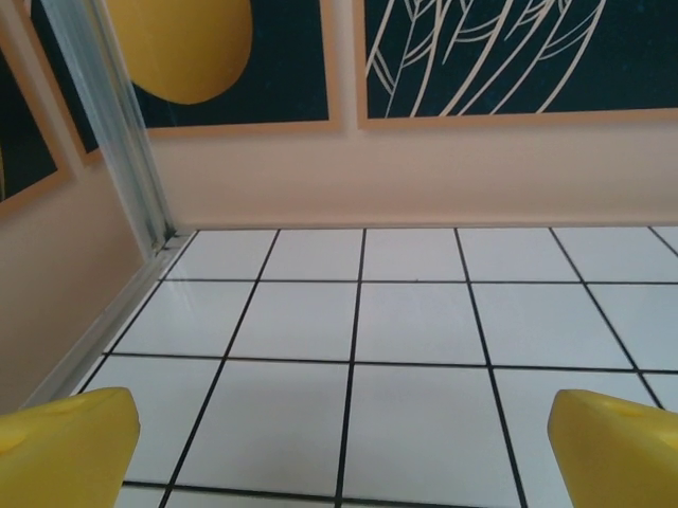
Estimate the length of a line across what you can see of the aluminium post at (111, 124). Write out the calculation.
True span ~ 5.5 cm
Opposite edges: (93, 132), (140, 113)
Span in the image = sqrt((140 - 93)**2 + (132 - 113)**2) = 51 px
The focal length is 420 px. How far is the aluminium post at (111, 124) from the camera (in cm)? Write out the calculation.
Distance = focal length * true span / span in the image = 420 * 5.5 / 51 = 45.3 cm
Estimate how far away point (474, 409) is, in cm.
27.4
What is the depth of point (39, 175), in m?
0.382
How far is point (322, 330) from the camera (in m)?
0.345
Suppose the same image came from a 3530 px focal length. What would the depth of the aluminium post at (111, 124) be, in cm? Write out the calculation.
Distance = focal length * true span / span in the image = 3530 * 5.5 / 51 = 380.7 cm
